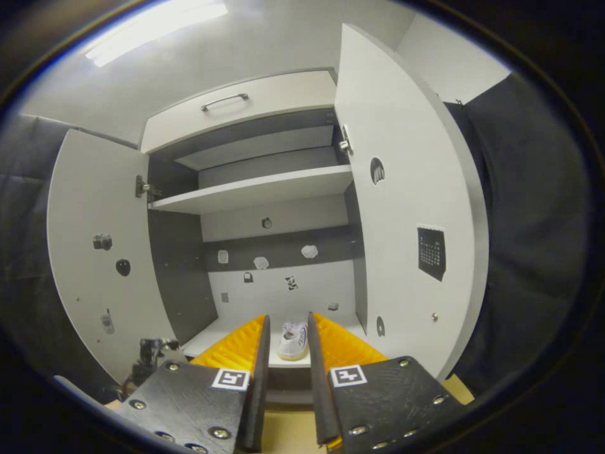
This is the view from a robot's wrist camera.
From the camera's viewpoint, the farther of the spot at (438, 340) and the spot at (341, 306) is the spot at (341, 306).
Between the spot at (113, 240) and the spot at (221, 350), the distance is 0.380 meters.
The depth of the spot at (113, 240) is 0.270 meters.
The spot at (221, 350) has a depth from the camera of 0.086 meters.
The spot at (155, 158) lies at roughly 0.414 meters from the camera.
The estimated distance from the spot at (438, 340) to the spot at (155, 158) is 0.667 meters.
